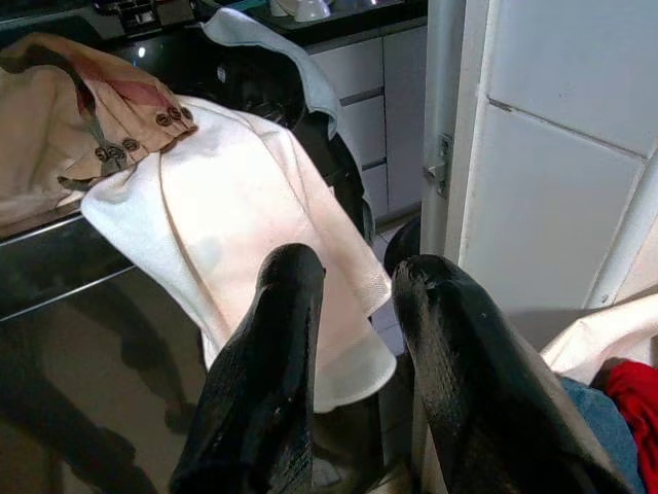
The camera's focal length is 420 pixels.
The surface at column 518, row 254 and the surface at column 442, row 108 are 14 cm apart.
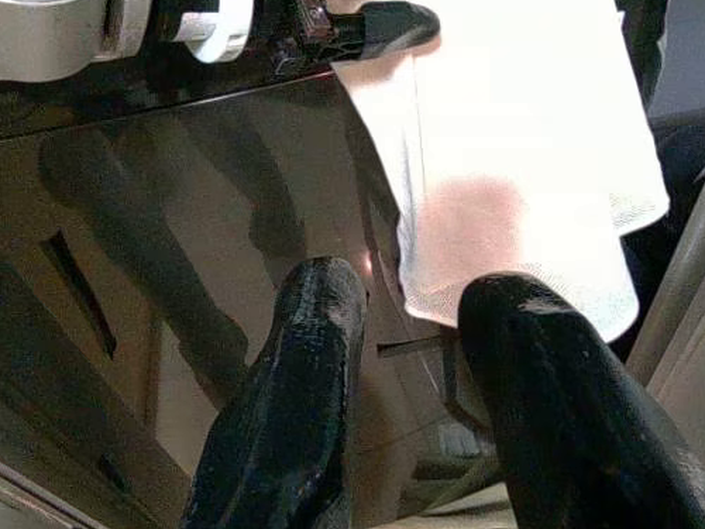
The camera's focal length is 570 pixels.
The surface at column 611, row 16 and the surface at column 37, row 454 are 61 cm apart.
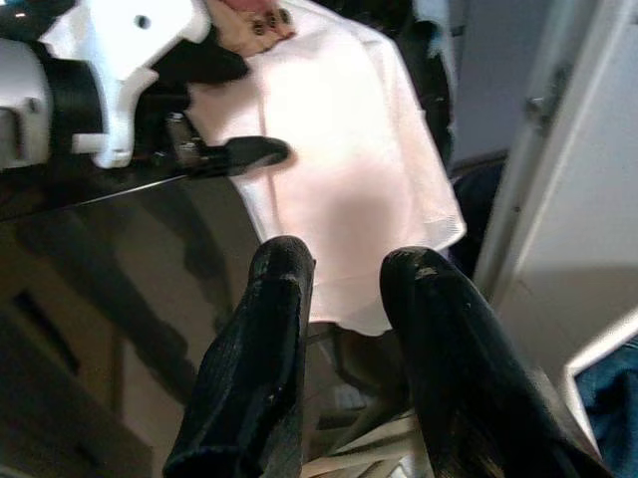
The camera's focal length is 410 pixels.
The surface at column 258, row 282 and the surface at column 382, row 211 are 31 cm apart.
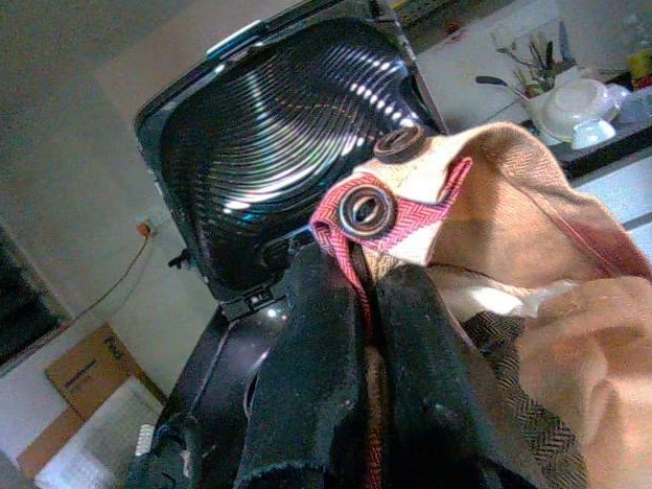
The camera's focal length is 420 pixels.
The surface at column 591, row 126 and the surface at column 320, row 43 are 90 cm apart.
